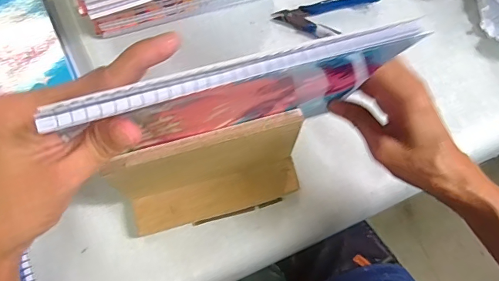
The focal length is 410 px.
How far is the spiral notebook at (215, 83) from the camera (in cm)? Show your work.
Edge pixels: (34, 124), (431, 33)
Physical size ≈ 25.4 cm
Size in pixels = sqrt((431 - 34)^2 + (124 - 33)^2) = 407 px
Distance from the camera = focal length * physical size / size in pixels = 410 * 25.4 / 407 = 25.6 cm
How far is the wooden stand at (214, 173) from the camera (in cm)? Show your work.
Edge pixels: (101, 171), (304, 118)
Physical size ≈ 17.8 cm
Size in pixels = sqrt((304 - 101)^2 + (171 - 118)^2) = 210 px
Distance from the camera = focal length * physical size / size in pixels = 410 * 17.8 / 210 = 34.8 cm
